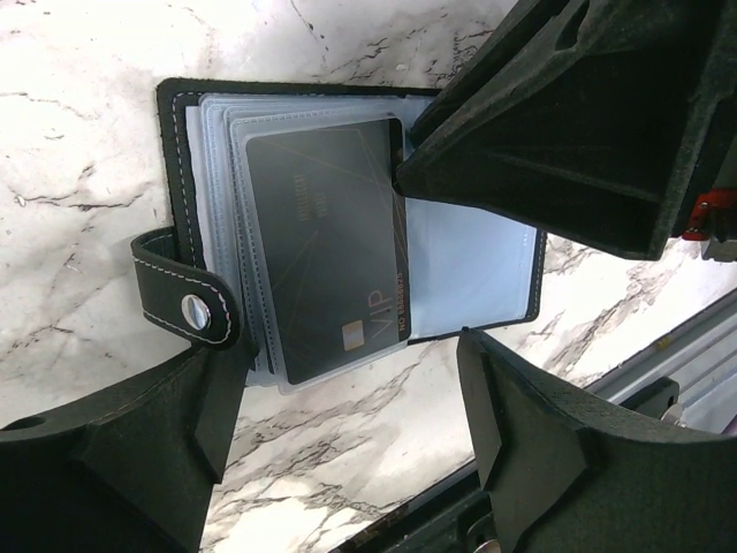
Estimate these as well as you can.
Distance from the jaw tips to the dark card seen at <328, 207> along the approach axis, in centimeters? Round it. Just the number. 3
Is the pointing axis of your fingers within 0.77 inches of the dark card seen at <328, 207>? no
